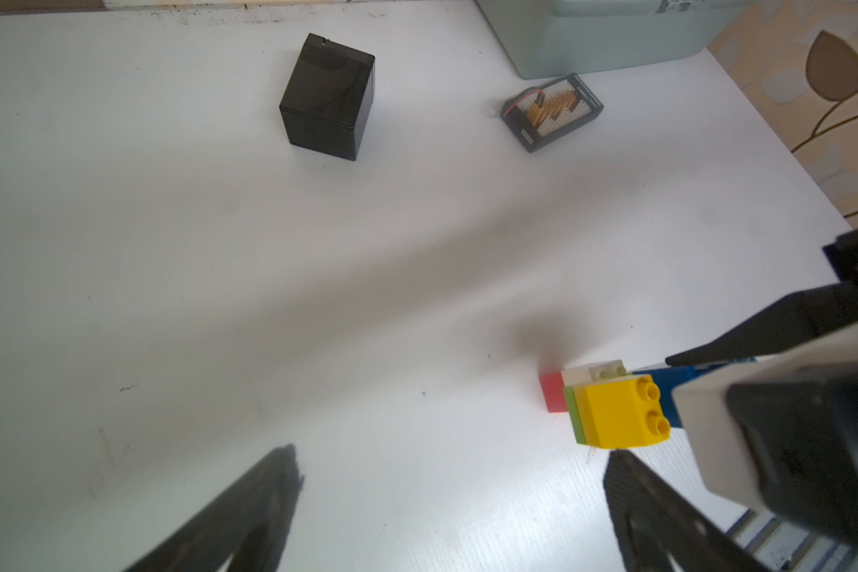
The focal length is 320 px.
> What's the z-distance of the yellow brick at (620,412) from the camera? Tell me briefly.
174 mm.
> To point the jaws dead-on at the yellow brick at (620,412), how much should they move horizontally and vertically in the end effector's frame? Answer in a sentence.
Shift 91 mm to the right and 49 mm down.
